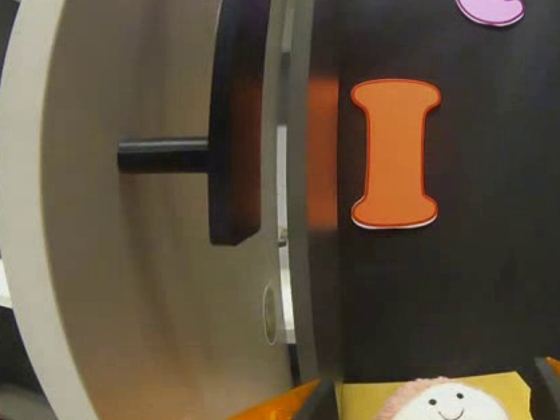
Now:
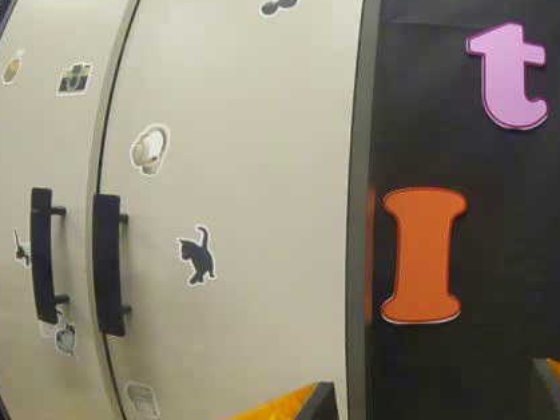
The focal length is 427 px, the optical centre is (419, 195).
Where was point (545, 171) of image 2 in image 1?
[523, 69]
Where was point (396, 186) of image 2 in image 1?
[364, 78]
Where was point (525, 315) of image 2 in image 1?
[507, 221]
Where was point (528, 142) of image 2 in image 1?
[504, 39]
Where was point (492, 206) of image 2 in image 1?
[467, 101]
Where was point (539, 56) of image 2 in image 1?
out of view
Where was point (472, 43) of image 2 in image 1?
out of view
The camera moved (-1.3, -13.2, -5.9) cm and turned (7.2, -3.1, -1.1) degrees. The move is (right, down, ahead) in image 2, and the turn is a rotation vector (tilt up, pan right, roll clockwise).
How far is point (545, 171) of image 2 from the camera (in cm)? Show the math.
Match in image 1: (523, 69)
Lens distortion: too large to triangulate
Depth ≈ 95.4 cm
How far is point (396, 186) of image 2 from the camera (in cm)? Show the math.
Match in image 1: (364, 78)
Lens distortion: too large to triangulate
Depth ≈ 91.0 cm
